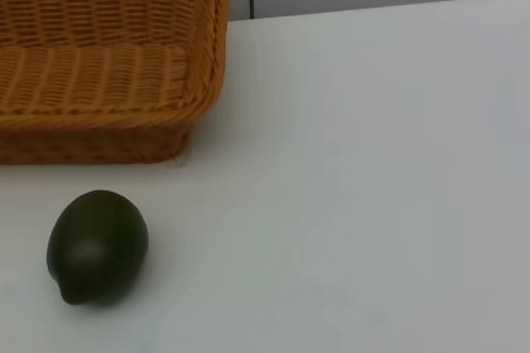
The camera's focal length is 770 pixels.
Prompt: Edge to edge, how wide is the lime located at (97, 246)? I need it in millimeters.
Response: About 59 millimeters.

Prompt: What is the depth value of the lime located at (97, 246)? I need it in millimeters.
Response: That's 438 millimeters.

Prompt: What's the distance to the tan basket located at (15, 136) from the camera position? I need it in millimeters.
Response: About 528 millimeters.

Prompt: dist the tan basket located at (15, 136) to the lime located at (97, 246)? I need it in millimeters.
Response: Close to 134 millimeters.

